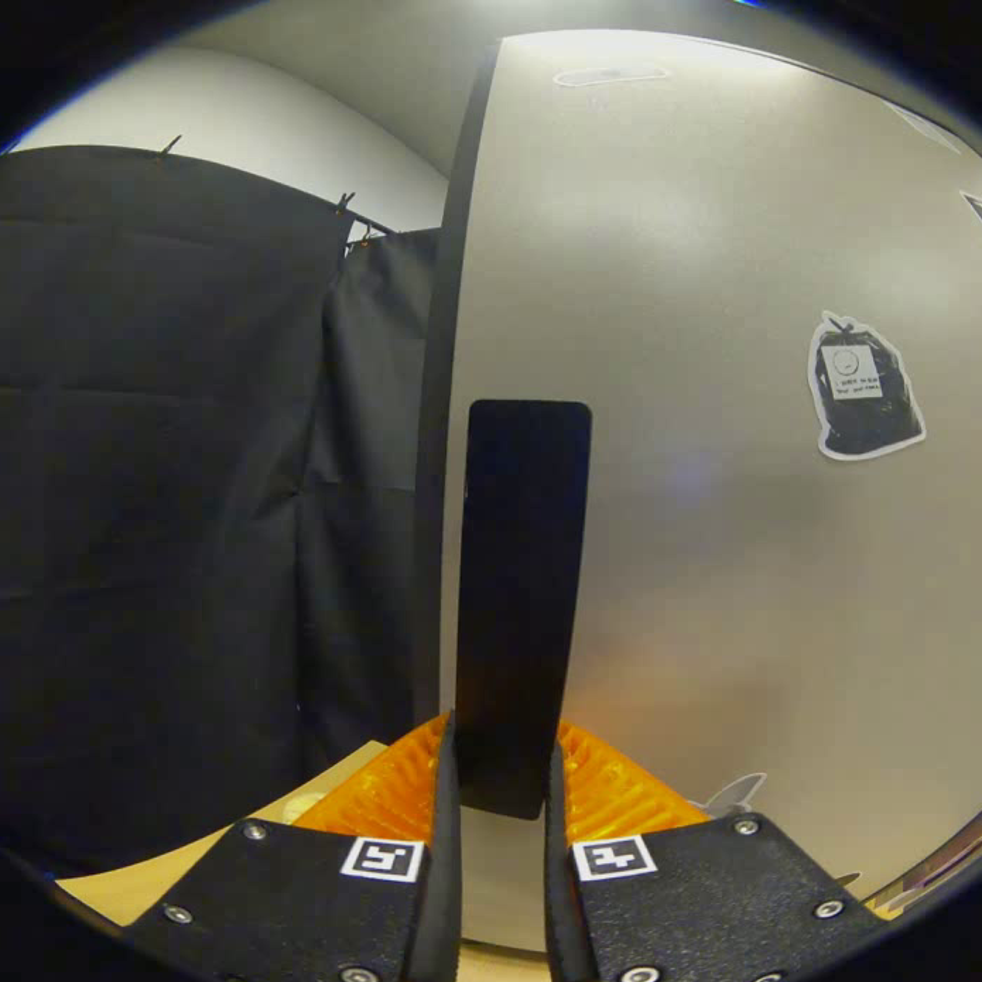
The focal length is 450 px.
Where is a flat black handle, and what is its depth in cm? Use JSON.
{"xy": [517, 595], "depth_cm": 11.8}
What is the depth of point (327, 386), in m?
0.98
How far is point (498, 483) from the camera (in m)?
0.12
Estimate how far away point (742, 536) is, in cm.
12.7
